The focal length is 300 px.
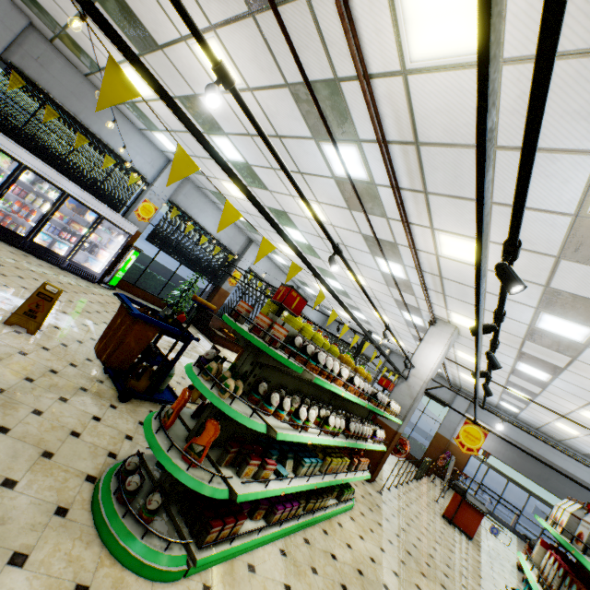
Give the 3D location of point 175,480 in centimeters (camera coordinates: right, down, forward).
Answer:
(-111, 173, 274)

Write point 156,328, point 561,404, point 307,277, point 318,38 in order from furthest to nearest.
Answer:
point 307,277
point 561,404
point 156,328
point 318,38

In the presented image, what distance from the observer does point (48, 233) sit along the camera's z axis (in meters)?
8.31

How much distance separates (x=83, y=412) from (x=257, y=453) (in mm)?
2179

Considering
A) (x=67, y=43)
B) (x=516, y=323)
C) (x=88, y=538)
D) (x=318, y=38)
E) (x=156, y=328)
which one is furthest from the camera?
(x=67, y=43)

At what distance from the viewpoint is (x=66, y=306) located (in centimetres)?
630

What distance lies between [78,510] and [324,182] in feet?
19.0

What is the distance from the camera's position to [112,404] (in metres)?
4.02

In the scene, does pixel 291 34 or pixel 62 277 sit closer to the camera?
pixel 291 34

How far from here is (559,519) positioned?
12.3 ft

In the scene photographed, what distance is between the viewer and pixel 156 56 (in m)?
5.46

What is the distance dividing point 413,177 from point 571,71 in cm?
206

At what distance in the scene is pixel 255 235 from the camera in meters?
13.3

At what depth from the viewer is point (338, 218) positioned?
22.7 ft

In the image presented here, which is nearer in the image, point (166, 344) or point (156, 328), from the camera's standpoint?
point (156, 328)

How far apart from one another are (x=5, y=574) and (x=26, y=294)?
537 centimetres

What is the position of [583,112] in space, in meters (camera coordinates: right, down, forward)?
(2.42, -1.53, 2.48)

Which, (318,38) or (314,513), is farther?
(314,513)

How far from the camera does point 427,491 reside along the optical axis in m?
11.8

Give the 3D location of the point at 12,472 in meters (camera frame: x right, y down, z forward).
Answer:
(-2.24, 1.40, 2.33)

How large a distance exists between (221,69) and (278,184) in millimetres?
5336

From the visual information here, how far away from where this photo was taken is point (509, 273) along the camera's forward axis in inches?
71.8

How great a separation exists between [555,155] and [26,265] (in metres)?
10.1
